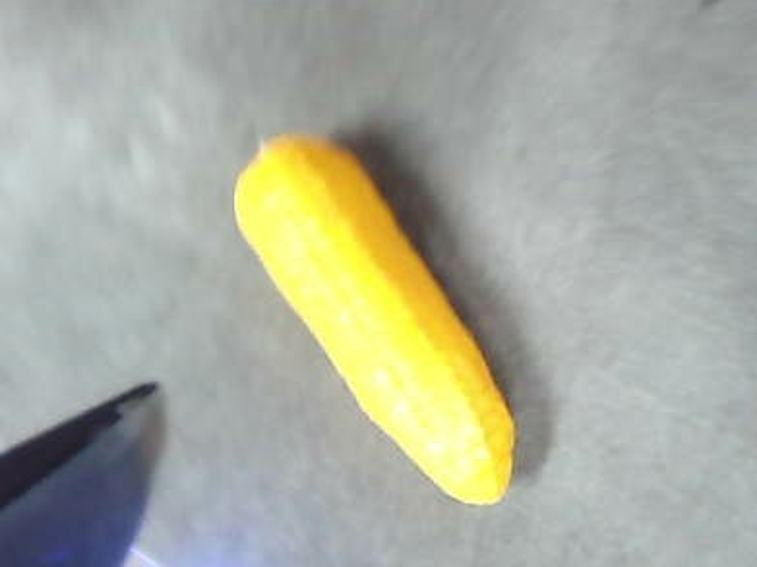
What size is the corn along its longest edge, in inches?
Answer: 5.3
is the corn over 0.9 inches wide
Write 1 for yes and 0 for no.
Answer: 1
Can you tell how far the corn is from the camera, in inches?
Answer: 10.7
